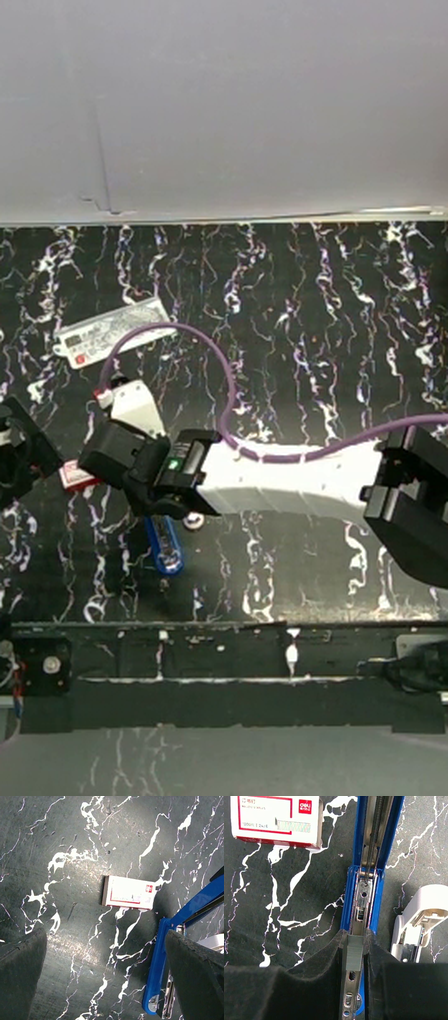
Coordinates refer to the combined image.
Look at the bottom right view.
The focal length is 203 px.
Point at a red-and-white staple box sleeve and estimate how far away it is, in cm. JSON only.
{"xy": [277, 819], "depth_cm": 15.8}
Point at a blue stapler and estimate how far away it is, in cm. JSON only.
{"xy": [376, 852], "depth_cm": 13.4}
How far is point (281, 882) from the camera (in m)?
0.184
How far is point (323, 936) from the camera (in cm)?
19.6
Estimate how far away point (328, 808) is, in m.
0.170
